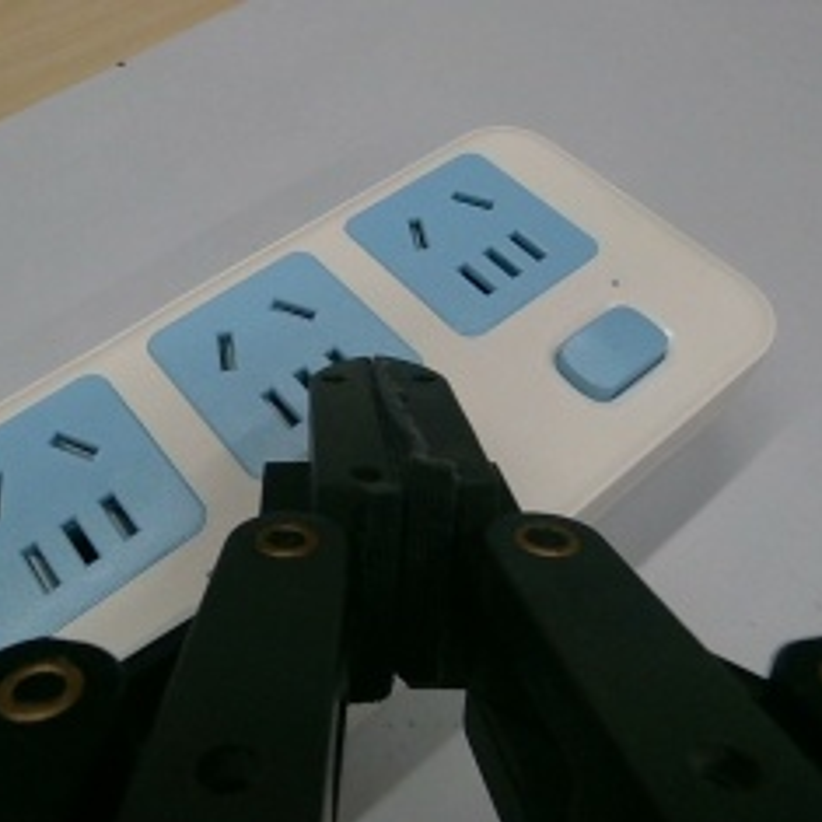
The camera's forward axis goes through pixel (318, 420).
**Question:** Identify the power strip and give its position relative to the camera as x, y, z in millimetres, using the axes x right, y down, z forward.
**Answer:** (31, -26, 133)

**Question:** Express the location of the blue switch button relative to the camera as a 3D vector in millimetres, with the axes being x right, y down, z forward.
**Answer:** (48, -12, 123)

